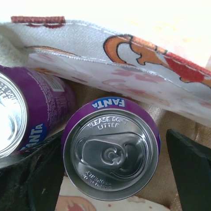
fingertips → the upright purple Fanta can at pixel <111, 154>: 5.4cm
